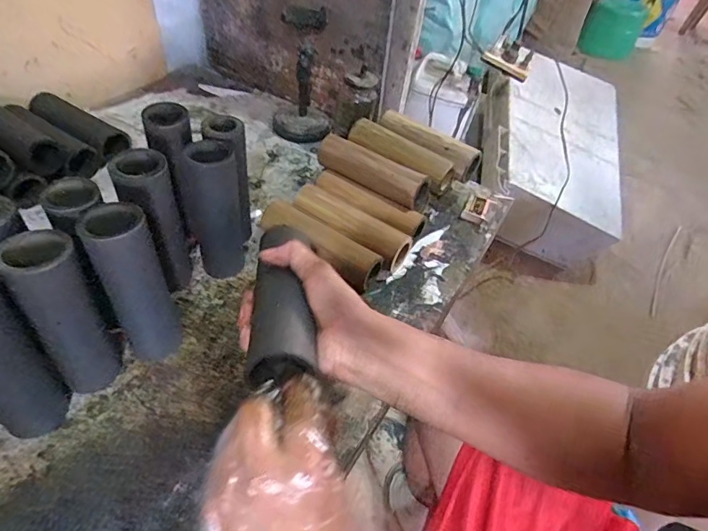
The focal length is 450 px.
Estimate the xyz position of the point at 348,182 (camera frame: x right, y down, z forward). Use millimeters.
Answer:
(-8, -127, 682)

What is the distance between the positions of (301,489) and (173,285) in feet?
1.28

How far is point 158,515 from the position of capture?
39.5 centimetres

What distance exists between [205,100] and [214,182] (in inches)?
15.97

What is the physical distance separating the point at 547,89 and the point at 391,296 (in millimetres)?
894

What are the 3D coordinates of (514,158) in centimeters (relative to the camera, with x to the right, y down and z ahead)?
(38.1, -25.4, 105.6)

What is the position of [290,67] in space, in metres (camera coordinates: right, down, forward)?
(-0.125, -0.391, 0.877)

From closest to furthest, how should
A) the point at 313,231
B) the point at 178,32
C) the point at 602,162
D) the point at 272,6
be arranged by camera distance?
the point at 313,231, the point at 272,6, the point at 178,32, the point at 602,162

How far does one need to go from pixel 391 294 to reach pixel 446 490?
250mm

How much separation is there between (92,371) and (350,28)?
2.109ft

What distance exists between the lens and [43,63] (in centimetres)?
72.2

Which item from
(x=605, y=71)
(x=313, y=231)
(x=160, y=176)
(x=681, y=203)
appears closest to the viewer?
(x=160, y=176)

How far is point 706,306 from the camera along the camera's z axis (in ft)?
3.77

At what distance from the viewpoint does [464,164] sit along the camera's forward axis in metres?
0.69

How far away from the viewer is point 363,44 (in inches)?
30.18

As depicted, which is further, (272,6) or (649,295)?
(649,295)

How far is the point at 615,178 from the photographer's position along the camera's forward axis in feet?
3.64

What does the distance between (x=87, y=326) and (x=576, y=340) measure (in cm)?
110.2

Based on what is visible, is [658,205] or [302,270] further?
[658,205]

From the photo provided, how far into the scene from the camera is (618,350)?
1.12m

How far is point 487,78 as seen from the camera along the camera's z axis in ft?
3.97

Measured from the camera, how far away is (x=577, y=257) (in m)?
1.16

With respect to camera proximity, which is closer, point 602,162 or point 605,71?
point 602,162
